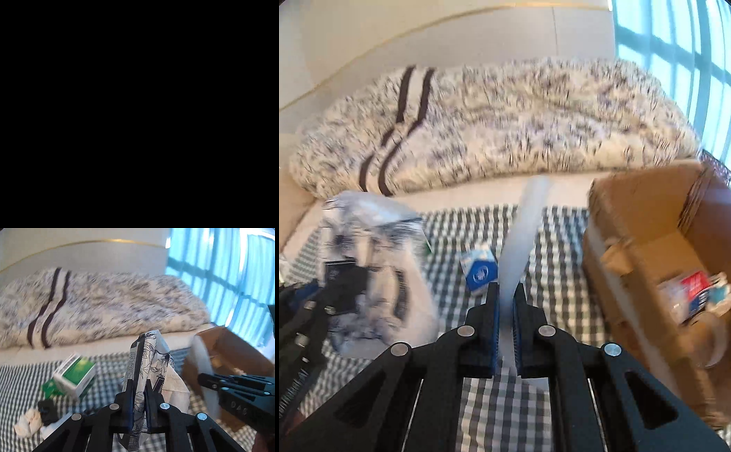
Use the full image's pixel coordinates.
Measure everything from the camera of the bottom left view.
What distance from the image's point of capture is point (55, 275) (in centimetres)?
60.8

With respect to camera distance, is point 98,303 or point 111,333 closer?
point 111,333

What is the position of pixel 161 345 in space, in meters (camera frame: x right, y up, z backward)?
(0.025, -0.006, -0.127)

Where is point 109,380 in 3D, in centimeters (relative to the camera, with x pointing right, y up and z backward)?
(-8.2, -11.5, -33.5)

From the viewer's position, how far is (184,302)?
0.659 meters

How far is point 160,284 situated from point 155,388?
0.764 metres

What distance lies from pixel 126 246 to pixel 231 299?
1.935 m

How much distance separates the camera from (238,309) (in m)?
1.630

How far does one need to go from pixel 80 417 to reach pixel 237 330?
2.558m

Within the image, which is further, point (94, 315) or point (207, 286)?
point (207, 286)

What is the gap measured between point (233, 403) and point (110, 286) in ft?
2.665

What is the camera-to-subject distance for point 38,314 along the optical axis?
490 millimetres

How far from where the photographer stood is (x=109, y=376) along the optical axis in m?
0.346

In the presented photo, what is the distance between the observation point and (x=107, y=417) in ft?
0.206

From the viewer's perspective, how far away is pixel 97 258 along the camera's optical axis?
885 mm

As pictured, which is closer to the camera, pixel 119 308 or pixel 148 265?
pixel 119 308

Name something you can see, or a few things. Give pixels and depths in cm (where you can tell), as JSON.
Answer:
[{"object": "patterned quilt", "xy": [93, 310], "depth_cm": 57.1}, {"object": "green-and-white medicine box", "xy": [75, 376], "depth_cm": 24.5}, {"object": "crumpled tissue", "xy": [28, 420]}, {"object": "floral-printed tissue pack", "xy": [148, 358], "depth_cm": 11.2}, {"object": "checkered cloth", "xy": [13, 384]}]

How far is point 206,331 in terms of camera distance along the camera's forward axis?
1.009ft
